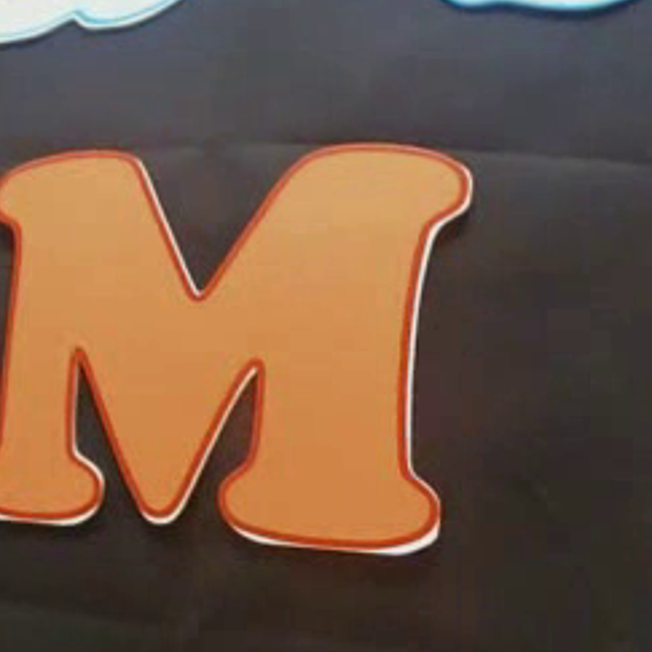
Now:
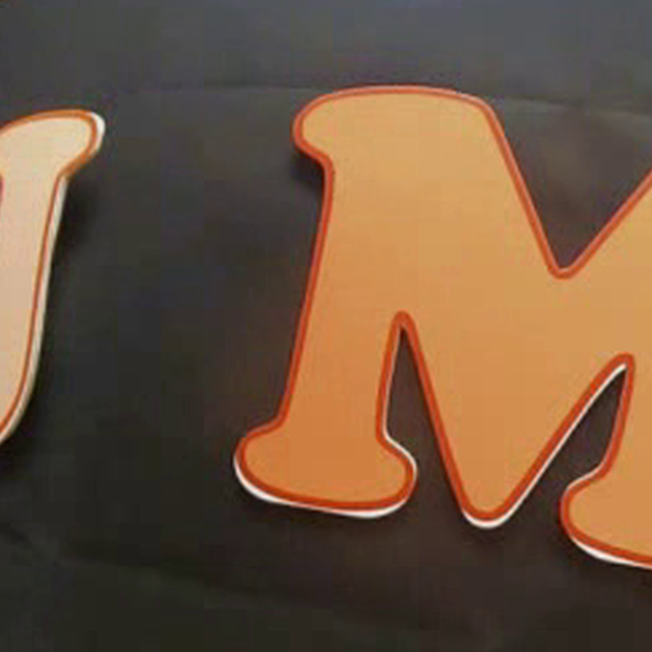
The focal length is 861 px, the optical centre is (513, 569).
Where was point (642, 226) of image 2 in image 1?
[264, 244]
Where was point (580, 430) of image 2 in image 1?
[226, 430]
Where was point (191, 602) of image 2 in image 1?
out of view
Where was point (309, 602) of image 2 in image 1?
[41, 605]
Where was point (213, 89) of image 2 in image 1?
out of view
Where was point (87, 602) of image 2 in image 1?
out of view
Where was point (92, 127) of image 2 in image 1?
out of view
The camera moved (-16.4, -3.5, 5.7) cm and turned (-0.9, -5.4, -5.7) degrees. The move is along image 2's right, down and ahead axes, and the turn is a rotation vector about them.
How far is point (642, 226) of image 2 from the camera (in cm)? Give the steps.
Match in image 1: (264, 244)
Lens distortion: too large to triangulate
Depth by eye ≈ 46.7 cm
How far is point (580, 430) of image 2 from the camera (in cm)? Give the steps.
Match in image 1: (226, 430)
Lens distortion: too large to triangulate
Depth by eye ≈ 49.2 cm
